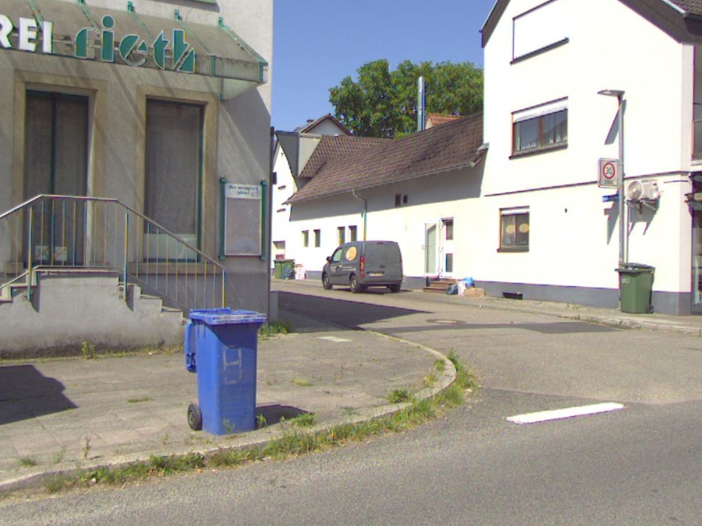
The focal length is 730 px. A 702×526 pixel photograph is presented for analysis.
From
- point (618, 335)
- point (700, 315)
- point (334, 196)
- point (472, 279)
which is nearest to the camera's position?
point (618, 335)

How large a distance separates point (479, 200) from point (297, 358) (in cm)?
1619

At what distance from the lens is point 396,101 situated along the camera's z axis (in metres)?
55.6

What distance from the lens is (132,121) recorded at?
33.7 feet

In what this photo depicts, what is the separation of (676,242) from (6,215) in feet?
47.2

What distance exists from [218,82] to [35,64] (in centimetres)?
271

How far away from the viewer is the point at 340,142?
43690 millimetres

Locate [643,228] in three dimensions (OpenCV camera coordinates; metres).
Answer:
(6.82, -0.80, 18.08)

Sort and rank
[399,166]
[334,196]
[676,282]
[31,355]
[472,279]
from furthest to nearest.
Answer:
[334,196] > [399,166] > [472,279] > [676,282] > [31,355]

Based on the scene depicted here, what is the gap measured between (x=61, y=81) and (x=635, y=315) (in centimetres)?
1198

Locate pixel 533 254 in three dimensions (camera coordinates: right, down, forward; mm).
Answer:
(5135, -246, 21541)

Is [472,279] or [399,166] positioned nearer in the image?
[472,279]

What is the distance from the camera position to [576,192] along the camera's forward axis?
65.8 ft

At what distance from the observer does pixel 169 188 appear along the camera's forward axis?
1101 centimetres

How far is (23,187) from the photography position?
398 inches

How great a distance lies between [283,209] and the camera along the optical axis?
138 feet

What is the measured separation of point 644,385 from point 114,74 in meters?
7.84

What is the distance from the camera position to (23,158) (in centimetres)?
1012

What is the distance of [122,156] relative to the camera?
402 inches

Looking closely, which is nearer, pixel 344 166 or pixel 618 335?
pixel 618 335

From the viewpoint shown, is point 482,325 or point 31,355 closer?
point 31,355

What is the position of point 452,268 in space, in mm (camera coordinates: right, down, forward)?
(3375, 191, 25196)

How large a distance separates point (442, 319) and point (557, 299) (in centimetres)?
654
